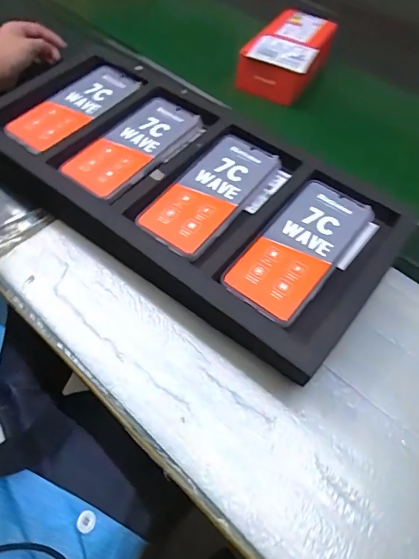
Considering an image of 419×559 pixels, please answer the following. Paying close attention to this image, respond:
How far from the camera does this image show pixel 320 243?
420 mm

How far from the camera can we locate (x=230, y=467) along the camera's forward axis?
36.5 cm

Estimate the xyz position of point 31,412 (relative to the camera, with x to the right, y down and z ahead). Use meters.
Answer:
(-0.194, 0.146, 0.467)

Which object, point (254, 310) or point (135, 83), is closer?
point (254, 310)

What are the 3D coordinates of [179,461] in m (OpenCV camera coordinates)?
(-0.026, 0.156, 0.365)

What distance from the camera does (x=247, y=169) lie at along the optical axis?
18.39 inches

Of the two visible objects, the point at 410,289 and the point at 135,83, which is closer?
the point at 410,289

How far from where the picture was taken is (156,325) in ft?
1.421

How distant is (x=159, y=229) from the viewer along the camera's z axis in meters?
0.430

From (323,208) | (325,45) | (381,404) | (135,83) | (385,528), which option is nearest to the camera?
(385,528)

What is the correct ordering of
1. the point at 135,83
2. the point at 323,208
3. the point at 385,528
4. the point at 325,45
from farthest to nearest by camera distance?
1. the point at 325,45
2. the point at 135,83
3. the point at 323,208
4. the point at 385,528

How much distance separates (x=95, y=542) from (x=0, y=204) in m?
0.390

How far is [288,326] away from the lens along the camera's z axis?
0.367 m

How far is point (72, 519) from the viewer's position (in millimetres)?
421

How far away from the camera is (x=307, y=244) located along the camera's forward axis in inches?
16.59

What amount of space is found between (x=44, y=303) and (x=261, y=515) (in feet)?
0.944

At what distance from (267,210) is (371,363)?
0.185 m

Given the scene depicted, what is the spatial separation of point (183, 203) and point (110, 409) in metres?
0.214

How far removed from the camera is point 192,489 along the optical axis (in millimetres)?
356

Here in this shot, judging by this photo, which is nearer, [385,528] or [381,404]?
[385,528]

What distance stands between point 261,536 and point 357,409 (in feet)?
0.443

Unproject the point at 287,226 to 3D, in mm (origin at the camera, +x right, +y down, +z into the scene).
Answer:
(79, -54, 430)

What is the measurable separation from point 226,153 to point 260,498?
348 millimetres
